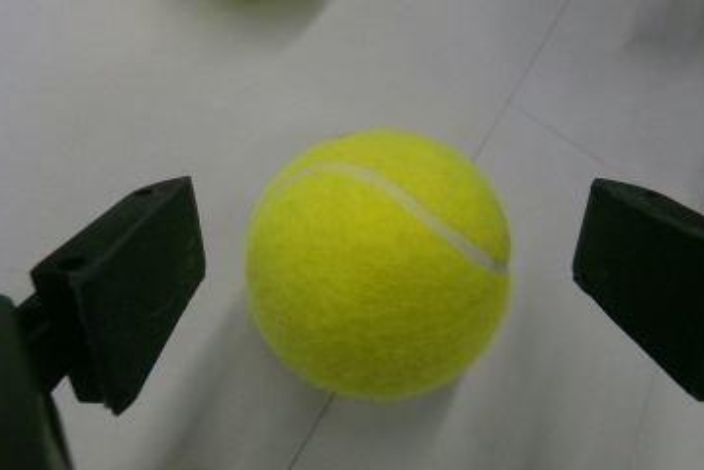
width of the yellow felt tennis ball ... 5 centimeters.
